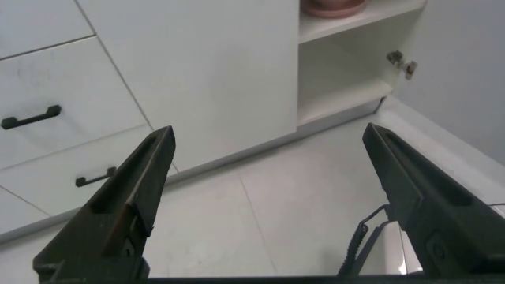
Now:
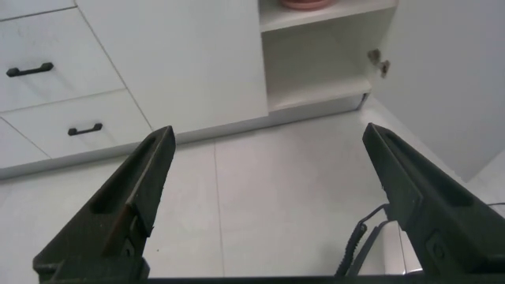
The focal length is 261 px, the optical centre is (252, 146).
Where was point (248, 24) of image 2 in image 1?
[287, 38]
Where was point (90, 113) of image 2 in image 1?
[102, 157]
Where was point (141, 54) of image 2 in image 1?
[169, 83]
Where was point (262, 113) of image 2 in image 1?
[290, 129]
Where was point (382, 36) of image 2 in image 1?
[404, 38]
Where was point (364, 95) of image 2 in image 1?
[383, 97]
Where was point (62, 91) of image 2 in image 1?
[71, 136]
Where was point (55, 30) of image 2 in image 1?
[66, 65]
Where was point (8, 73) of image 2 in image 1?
[2, 125]
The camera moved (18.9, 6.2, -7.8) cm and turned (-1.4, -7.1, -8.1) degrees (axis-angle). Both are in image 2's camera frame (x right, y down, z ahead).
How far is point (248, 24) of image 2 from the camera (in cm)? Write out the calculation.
In image 1: (287, 38)
Lens distortion: small
Without the rotation = (287, 38) rotated by (1.4, 7.1, 8.1) degrees = (337, 36)
Parallax in x = 337 - 248 = 89 px
Pixels from centre = 337 - 252 = 85 px
Depth = (focal length * move right - pixels from centre * move ahead) / parallax = (261 * 18.9 - 85 * (-7.8)) / 89 = (4932.9 - (-663)) / 89 = 5595.9 / 89 = 62.9 cm
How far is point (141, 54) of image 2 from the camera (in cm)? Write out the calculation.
In image 1: (169, 83)
Lens distortion: small
Without the rotation = (169, 83) rotated by (1.4, 7.1, 8.1) degrees = (213, 70)
Parallax in x = 213 - 141 = 72 px
Pixels from centre = 213 - 252 = -39 px
Depth = (focal length * move right - pixels from centre * move ahead) / parallax = (261 * 18.9 - (-39) * (-7.8)) / 72 = (4932.9 - 304.2) / 72 = 4628.7 / 72 = 64.3 cm
